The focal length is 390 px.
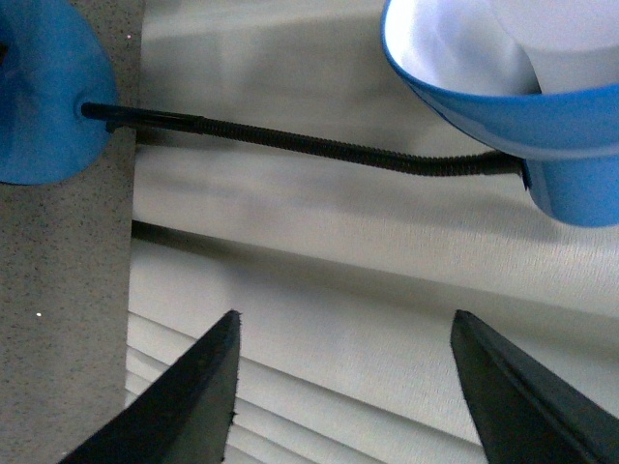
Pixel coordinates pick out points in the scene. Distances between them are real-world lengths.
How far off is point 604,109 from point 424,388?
0.20 m

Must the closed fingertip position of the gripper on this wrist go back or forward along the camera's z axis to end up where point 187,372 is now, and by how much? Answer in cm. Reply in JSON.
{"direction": "back", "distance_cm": 2.8}

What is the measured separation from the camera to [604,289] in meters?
0.20

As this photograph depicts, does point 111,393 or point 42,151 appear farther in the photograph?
point 111,393

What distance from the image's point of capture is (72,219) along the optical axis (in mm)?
320

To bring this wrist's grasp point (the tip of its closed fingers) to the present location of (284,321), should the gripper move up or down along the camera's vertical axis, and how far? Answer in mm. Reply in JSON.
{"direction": "down", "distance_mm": 43}

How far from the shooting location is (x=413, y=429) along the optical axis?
0.829ft

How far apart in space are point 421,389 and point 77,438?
0.33 metres

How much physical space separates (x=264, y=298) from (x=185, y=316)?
8.4 centimetres

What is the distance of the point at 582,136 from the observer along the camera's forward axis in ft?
0.32

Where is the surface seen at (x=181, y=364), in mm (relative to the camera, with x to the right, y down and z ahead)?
(-25, 25, 74)

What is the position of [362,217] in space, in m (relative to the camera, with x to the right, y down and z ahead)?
(0.035, -0.013, 0.258)

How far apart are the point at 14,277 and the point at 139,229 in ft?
0.42

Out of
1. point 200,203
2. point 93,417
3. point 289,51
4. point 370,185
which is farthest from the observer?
point 93,417

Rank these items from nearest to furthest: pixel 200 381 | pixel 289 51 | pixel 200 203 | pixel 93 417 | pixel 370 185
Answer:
1. pixel 200 381
2. pixel 370 185
3. pixel 289 51
4. pixel 200 203
5. pixel 93 417

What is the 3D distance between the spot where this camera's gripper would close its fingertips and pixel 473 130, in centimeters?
6.7

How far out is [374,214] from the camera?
0.25 metres

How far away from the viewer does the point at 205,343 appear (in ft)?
0.27

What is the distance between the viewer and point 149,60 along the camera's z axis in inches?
13.92

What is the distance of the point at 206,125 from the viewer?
24.0 cm

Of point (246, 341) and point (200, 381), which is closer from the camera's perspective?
point (200, 381)

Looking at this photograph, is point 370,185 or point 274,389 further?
point 274,389

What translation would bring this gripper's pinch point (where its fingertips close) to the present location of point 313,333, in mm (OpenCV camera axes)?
(-5, 49, 187)

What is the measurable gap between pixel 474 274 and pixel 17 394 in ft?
1.16

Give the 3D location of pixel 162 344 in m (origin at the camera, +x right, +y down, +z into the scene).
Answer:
(-0.143, 0.104, 0.369)

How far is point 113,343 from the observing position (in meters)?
0.38

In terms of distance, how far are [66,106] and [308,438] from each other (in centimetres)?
30.3
